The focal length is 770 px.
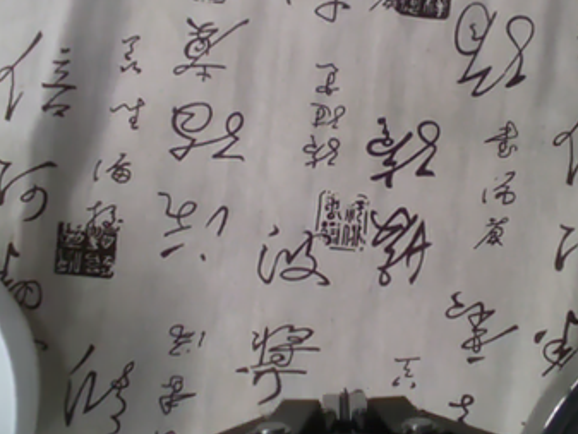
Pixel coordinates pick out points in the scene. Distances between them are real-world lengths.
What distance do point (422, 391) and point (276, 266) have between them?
0.345 feet

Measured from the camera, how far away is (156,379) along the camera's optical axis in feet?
1.424

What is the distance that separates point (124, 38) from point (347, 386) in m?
0.227

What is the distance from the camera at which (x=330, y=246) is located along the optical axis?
1.394 ft

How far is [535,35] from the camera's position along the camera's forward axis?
0.414 metres

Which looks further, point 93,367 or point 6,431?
point 93,367

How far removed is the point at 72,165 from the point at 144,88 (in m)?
0.057

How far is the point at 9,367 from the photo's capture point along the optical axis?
1.191 feet

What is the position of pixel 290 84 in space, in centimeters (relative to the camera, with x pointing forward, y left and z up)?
(42.7, -0.1, 7.3)

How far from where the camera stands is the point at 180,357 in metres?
0.433

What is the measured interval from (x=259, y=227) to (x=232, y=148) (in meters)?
0.046

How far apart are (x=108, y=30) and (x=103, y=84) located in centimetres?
3.0

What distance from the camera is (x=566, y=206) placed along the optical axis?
1.353 feet

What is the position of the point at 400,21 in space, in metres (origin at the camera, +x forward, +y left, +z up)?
(0.422, -0.061, 0.108)

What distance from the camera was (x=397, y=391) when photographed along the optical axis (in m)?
0.422

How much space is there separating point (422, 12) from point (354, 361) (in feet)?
0.641

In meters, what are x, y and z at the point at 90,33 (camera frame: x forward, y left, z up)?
(0.435, 0.108, 0.101)

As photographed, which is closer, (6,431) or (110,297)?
(6,431)

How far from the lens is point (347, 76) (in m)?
0.424

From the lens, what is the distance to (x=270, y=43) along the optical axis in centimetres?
42.7
